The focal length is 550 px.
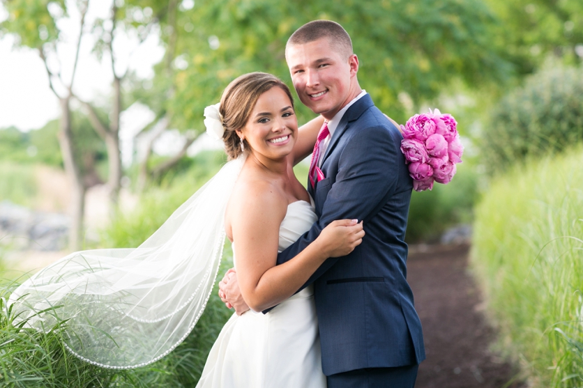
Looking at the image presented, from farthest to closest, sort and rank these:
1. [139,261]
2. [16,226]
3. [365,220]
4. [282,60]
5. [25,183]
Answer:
[25,183] > [16,226] > [282,60] > [139,261] > [365,220]

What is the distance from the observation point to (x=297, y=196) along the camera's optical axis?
9.04 feet

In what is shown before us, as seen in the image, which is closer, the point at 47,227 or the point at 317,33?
the point at 317,33

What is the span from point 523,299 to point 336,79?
3.23 m

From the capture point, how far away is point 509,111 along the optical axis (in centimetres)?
1056

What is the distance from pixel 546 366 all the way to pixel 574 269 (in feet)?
2.92

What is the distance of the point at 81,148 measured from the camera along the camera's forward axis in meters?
29.9

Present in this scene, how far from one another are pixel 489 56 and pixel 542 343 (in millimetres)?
7819

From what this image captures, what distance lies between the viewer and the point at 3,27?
1045 centimetres

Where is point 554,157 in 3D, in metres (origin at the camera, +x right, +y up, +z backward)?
(3.42, 0.48, -7.25)

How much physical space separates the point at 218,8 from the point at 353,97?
5.82m

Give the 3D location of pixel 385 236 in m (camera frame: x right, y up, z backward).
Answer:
(0.43, -0.19, -2.48)

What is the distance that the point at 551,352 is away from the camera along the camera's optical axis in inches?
148

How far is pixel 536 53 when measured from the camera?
73.1ft

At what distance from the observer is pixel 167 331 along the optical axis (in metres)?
2.96

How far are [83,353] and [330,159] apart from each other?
1517mm

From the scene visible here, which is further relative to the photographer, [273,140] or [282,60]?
[282,60]

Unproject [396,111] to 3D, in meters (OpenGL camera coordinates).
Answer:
(1.85, 1.46, -9.72)

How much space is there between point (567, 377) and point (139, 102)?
1975cm

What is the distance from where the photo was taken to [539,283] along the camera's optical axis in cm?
442

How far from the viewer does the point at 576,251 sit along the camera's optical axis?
3462 mm

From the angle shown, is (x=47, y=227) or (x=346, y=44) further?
(x=47, y=227)

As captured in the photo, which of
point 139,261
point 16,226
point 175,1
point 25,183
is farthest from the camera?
point 25,183
